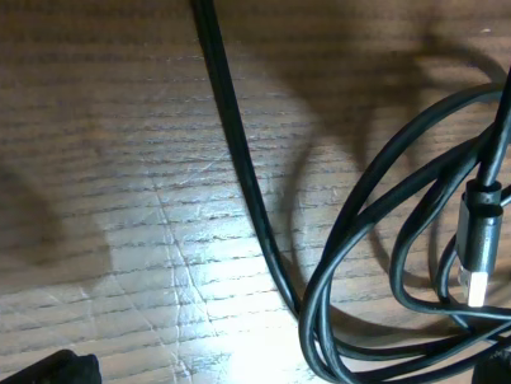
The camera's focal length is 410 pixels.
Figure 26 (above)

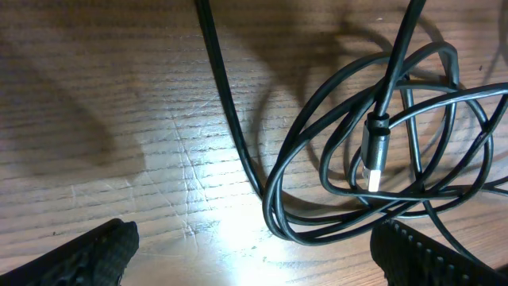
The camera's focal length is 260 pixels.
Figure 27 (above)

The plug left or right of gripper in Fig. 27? Right.
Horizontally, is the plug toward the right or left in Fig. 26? Right.
